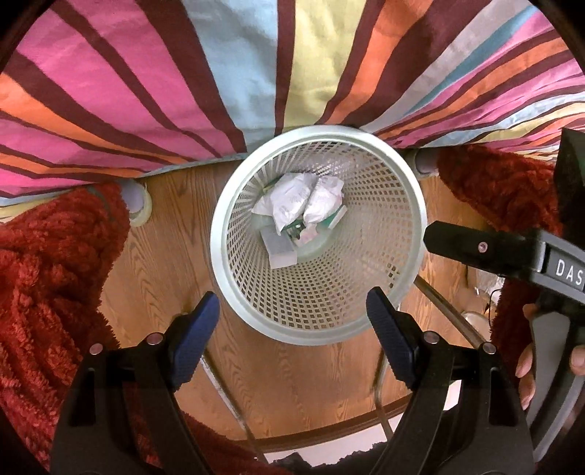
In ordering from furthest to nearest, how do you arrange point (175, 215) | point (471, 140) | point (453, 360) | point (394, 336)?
1. point (175, 215)
2. point (471, 140)
3. point (394, 336)
4. point (453, 360)

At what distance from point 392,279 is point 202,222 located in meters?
0.36

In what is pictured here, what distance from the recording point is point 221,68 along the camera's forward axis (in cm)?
7.8

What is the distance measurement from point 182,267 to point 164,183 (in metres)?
0.18

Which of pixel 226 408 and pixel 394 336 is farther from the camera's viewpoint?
pixel 226 408

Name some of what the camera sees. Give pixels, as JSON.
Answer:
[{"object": "mesh bin", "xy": [234, 205]}]

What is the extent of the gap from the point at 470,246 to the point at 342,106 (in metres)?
0.13

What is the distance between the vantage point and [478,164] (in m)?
0.24

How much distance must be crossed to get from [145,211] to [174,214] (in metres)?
0.06

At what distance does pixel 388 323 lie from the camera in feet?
0.28

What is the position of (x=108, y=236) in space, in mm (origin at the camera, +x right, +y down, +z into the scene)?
(-217, -1, 200)

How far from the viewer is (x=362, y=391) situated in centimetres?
59.0

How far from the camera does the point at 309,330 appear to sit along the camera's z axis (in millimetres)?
255

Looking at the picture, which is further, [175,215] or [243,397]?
[243,397]

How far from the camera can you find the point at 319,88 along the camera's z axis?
0.11 meters

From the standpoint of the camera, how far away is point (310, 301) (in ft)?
1.04

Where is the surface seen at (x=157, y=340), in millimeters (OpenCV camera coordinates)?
(-52, 40, 69)

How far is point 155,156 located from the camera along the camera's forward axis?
175mm
